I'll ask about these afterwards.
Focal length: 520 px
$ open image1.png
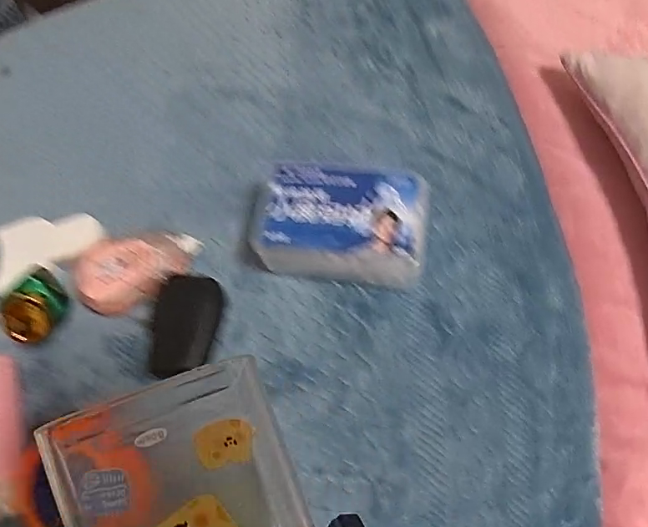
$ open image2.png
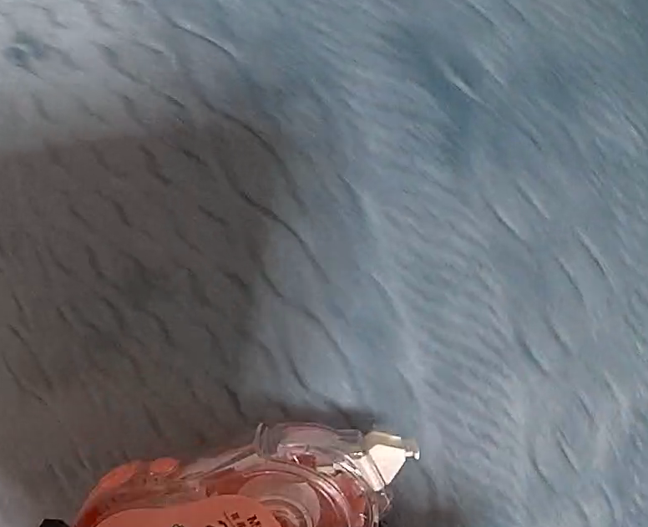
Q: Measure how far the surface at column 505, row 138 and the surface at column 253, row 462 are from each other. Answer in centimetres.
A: roughly 7.8 centimetres
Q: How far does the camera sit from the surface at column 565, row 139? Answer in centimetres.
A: Roughly 9.4 centimetres from the viewpoint.
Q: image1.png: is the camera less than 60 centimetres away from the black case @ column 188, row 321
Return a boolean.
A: true
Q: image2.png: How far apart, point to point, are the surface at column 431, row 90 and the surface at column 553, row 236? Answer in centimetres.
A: About 3.6 centimetres.
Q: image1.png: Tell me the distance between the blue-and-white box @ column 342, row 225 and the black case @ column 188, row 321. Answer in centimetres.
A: Best guess: 9.6 centimetres.
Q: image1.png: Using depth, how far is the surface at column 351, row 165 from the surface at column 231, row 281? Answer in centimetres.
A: The distance is about 10.6 centimetres.
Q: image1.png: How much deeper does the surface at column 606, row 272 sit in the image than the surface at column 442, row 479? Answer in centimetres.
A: It's 18.3 centimetres deeper.
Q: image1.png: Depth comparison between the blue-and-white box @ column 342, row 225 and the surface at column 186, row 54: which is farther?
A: My answer is the surface at column 186, row 54.
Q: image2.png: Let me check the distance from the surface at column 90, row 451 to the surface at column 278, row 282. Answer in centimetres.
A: Estimated: 6.5 centimetres.
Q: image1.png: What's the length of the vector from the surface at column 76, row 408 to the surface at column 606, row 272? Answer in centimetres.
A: About 44.4 centimetres, straight-line.
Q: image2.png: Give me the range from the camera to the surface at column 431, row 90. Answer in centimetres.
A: That's 9.6 centimetres.
